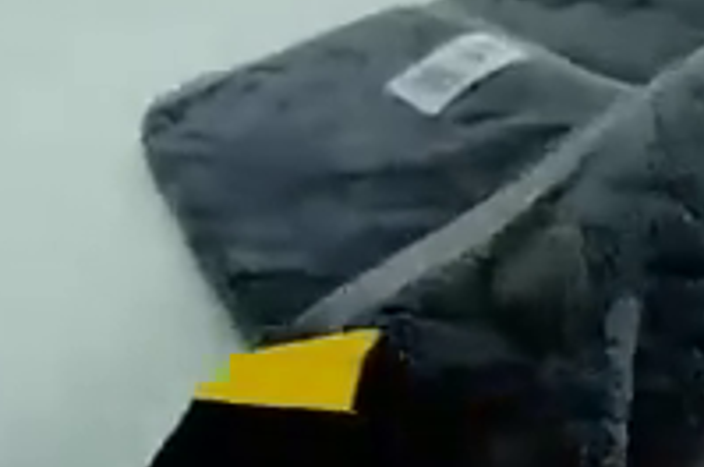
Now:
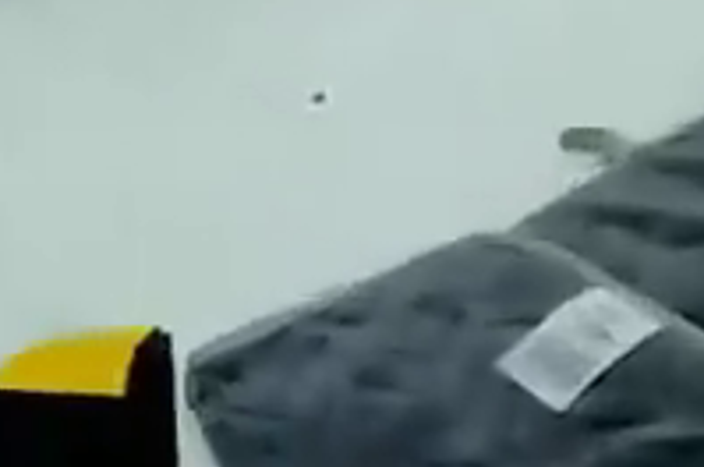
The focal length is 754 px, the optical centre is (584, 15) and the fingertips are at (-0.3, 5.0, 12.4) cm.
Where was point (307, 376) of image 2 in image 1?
[238, 109]
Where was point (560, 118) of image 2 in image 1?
out of view
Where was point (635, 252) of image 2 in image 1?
[523, 13]
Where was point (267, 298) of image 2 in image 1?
[218, 65]
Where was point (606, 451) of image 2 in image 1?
[469, 138]
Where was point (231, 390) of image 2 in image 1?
[176, 126]
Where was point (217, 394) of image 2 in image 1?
[164, 129]
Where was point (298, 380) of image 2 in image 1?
[231, 112]
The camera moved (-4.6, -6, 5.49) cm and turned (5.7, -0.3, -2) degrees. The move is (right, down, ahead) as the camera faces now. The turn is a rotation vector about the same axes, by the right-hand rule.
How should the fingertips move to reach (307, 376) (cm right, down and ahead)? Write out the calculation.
Same point in image 1: (238, 109)
Lens distortion: too large to triangulate
Depth: about 21.7 cm
Right of the camera: about -9.2 cm
Down from the camera: about 12.0 cm
From the fingertips = (right, down, depth) - fingertips = (-9.2, 12.0, 21.7) - (-0.3, 5.0, 12.4) = (-8.9, 7.0, 9.3) cm
Is that point where the fingertips would close? no
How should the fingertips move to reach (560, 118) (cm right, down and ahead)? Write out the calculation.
Same point in image 1: out of view, so can't triangulate
Depth: about 38.2 cm
Right of the camera = (x - centre x) * depth / focal length = (560 - 584) * 38.2 / 754 = -1.2 cm
Down from the camera = (y - centre y) * depth / focal length = (118 - 15) * 38.2 / 754 = 5.2 cm
From the fingertips = (right, down, depth) - fingertips = (-1.2, 5.2, 38.2) - (-0.3, 5.0, 12.4) = (-0.9, 0.2, 25.8) cm
Is that point where the fingertips would close? no
